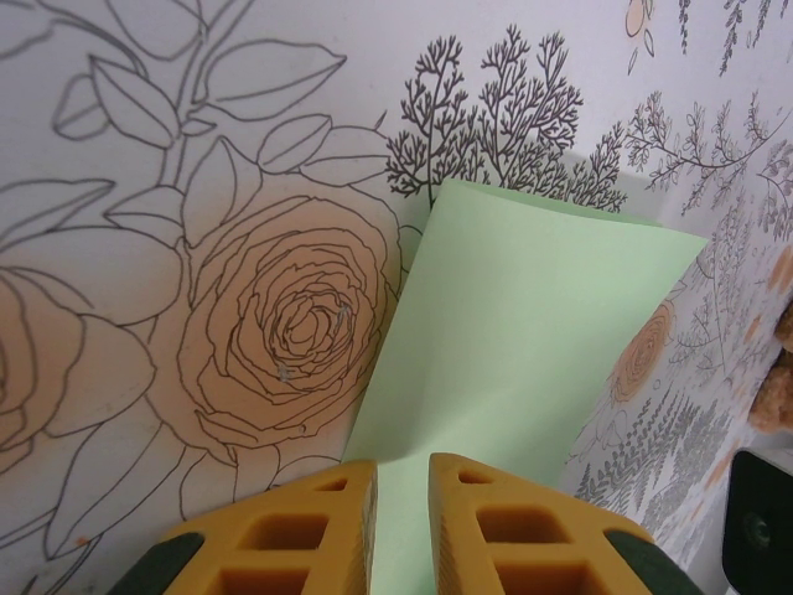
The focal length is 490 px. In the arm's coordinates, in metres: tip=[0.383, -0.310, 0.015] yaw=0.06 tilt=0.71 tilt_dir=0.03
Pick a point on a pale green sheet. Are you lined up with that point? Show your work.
Pale green sheet: at (529, 290)
Spot straight below the gripper: (388, 468)
Error right in the image: about 0.037 m
Error up in the image: about 0.028 m
Image right, in the arm's axes = (cos(yaw), sin(yaw)) = (cos(0.06), sin(0.06)) = (0.998, 0.060)
Image up, in the arm's axes = (-sin(yaw), cos(yaw)) = (-0.060, 0.998)
Move = error right * image right + error up * image up = 0.037 * (0.998, 0.060) + 0.028 * (-0.060, 0.998) = (0.035, 0.030) m
New position = tip + move = (0.383, -0.310) + (0.035, 0.030) = (0.418, -0.280) m
Length of the move = sqrt(0.035^2 + 0.030^2) = 0.046 m
Lined up (within 0.02 m)? 0.046 >= 0.02, so no
